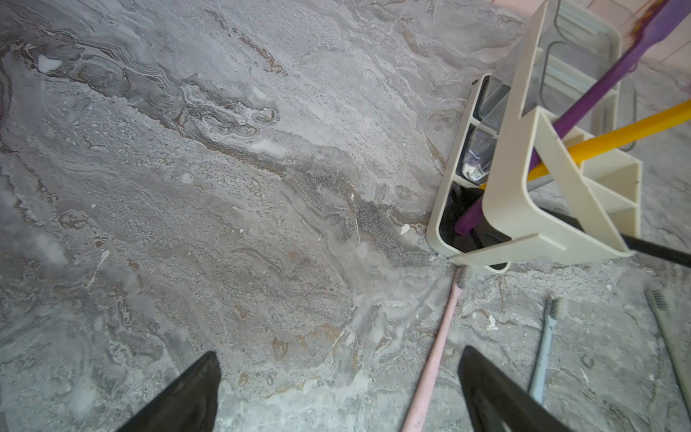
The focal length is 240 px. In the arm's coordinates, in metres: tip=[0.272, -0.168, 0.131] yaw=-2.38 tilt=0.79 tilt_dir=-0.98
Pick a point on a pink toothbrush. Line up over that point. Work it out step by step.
Pink toothbrush: pixel (437, 358)
Going straight down, the gripper lands at: (316, 328)
Gap right in the image ≈ 0.106 m
Gap up in the image ≈ -0.025 m
Image right, in the arm's axes = (cos(yaw), sin(yaw)) = (cos(-2.38), sin(-2.38)) = (-0.724, -0.690)
Image up, in the arm's axes = (-sin(yaw), cos(yaw)) = (0.690, -0.724)
Move = gap right × image right + gap up × image up = 0.106 × (-0.724, -0.690) + (-0.025) × (0.690, -0.724) = (-0.094, -0.055) m
Target = tip + move = (0.272, -0.168) + (-0.094, -0.055) = (0.178, -0.223) m
Length of the move = √((-0.094)² + (-0.055)²) = 0.109 m
Lined up to begin with (within 0.02 m)? 0.109 ≥ 0.02, so no
